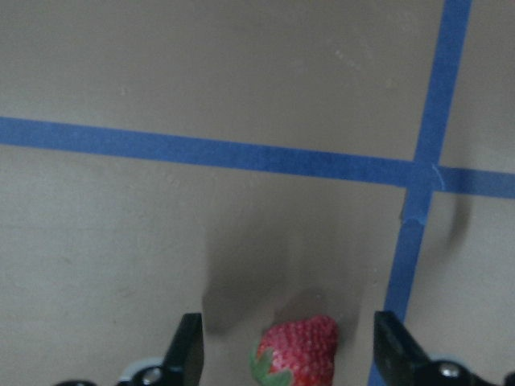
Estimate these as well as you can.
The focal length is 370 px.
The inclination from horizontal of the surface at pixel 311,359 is 48°.
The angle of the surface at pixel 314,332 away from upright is 16°.
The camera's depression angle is 77°.
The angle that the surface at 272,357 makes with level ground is 48°.
